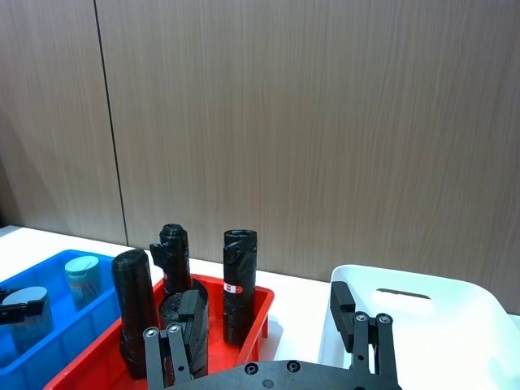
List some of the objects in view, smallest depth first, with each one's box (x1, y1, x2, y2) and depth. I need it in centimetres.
black plastic bag roll: [111, 249, 158, 379]; 35.9 cm
red plastic bin: [45, 275, 274, 390]; 36.9 cm
blue plastic bin: [0, 250, 120, 390]; 40.2 cm
black plastic bag roll: [223, 230, 257, 345]; 41.9 cm
white plastic bin: [318, 266, 520, 390]; 42.7 cm
black plastic bag roll: [150, 223, 192, 295]; 44.5 cm

